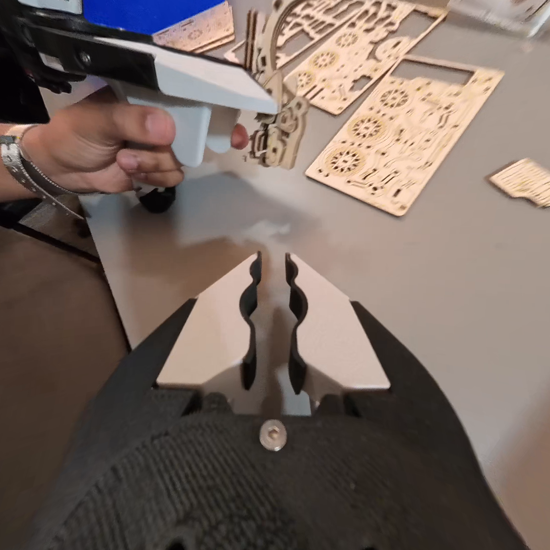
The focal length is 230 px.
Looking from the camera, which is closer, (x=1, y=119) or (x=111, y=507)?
(x=111, y=507)

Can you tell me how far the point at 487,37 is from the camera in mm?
218

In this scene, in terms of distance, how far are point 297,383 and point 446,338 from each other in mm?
117

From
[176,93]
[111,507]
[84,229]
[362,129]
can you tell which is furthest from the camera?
[84,229]

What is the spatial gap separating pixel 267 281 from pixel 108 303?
0.504 ft

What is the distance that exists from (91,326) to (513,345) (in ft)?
0.977

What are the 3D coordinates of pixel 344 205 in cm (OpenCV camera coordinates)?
(5.8, -5.8, 19.1)

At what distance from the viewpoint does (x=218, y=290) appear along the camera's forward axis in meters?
0.099

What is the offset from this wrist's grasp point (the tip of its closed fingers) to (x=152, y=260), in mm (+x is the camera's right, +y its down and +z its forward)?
(-114, 1, 61)

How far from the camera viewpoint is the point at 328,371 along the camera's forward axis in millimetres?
67

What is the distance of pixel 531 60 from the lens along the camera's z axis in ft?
0.649

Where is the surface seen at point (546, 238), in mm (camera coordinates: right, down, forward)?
(175, -23, 149)

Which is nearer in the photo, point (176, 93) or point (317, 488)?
point (317, 488)

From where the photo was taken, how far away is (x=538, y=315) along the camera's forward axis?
136 millimetres

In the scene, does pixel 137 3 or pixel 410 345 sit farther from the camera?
pixel 137 3

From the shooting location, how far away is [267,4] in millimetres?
327

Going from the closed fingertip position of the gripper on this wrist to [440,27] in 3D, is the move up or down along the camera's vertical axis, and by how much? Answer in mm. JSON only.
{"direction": "up", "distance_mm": 239}

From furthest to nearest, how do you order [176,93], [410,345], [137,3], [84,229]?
[84,229]
[137,3]
[410,345]
[176,93]

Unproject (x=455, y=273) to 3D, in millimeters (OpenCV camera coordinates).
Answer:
(121, -1, 154)

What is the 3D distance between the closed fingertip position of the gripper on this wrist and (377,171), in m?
0.118

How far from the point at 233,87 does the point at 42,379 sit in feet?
0.727

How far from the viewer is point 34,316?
0.592 ft

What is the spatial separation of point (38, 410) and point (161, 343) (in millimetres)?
149

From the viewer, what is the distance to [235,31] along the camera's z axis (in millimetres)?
322

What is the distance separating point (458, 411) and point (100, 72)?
0.268 metres

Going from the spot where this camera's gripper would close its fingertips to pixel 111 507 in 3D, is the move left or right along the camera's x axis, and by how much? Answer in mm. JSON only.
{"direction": "left", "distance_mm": 29}

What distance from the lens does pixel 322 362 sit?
7.0cm
